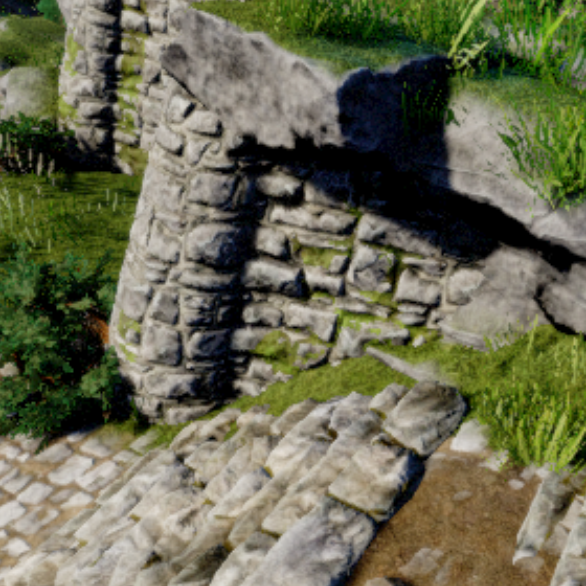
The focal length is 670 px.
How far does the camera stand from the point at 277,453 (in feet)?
19.3

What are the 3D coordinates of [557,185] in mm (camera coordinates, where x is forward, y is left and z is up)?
(4819, -1991, 813)

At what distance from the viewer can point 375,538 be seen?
4413 mm

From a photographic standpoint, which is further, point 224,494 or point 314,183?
point 314,183

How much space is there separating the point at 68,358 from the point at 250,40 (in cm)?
414

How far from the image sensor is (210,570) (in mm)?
4652

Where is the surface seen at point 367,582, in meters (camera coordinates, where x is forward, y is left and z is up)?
(4.01, -0.46, -1.80)

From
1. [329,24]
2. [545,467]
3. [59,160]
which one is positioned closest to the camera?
[545,467]

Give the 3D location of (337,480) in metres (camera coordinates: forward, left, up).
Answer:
(4.81, -0.34, -1.37)

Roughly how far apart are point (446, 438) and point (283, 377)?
103 inches

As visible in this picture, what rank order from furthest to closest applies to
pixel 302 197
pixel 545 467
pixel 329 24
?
pixel 302 197 → pixel 329 24 → pixel 545 467

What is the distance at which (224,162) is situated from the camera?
674 cm

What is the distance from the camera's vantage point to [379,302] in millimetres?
6809

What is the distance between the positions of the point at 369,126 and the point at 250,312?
2.66 metres

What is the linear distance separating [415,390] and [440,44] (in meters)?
3.21

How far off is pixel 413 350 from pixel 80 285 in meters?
4.42

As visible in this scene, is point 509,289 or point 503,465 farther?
point 509,289

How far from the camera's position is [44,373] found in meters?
8.22

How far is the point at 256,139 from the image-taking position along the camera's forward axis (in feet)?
20.8

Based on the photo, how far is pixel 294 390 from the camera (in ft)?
24.0

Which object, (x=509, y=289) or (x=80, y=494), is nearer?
(x=509, y=289)

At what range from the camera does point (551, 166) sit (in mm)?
4858

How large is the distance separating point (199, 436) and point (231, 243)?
205 centimetres
